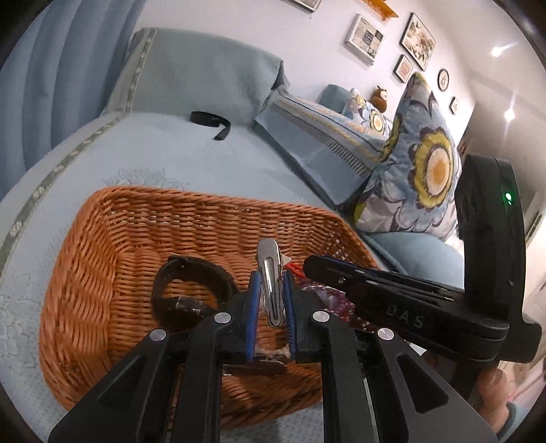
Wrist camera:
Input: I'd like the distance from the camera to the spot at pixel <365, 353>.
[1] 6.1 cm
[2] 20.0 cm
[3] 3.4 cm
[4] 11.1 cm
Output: [1]
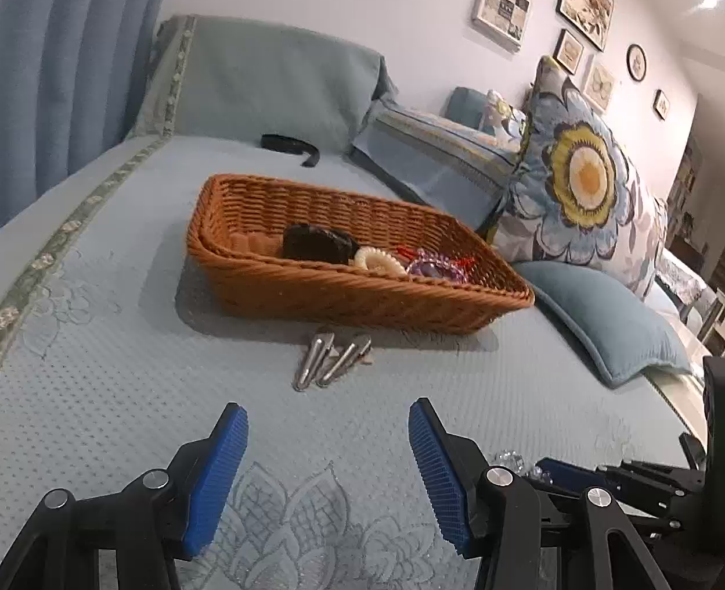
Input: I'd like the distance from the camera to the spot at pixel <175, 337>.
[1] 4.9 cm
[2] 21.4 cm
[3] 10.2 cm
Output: [2]
